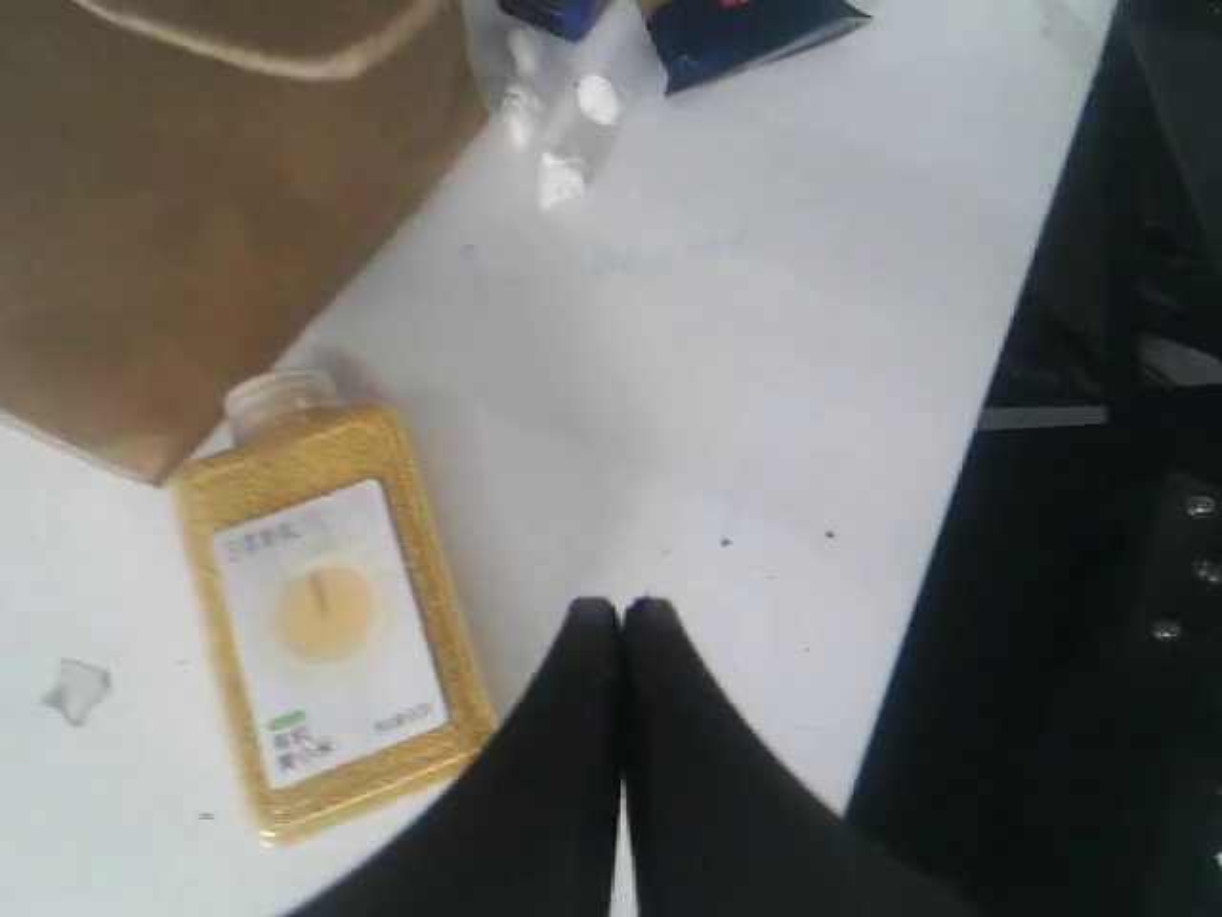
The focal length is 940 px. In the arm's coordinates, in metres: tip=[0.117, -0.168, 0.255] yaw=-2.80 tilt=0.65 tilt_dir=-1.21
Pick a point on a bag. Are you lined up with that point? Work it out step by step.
Bag: at (210, 161)
Spot straight below the gripper: (623, 691)
Error right in the image ≈ -0.116 m
Error up in the image ≈ 0.143 m
Image right, in the arm's axes = (cos(yaw), sin(yaw)) = (cos(-2.80), sin(-2.80)) = (-0.942, -0.335)
Image up, in the arm's axes = (-sin(yaw), cos(yaw)) = (0.335, -0.942)
Move = error right × image right + error up × image up = -0.116 × (-0.942, -0.335) + 0.143 × (0.335, -0.942) = (0.157, -0.096) m
New position = tip + move = (0.117, -0.168) + (0.157, -0.096) = (0.274, -0.264) m
Length of the move = √(0.157² + (-0.096)²) = 0.184 m
Lined up (within 0.02 m)? 0.184 ≥ 0.02, so no
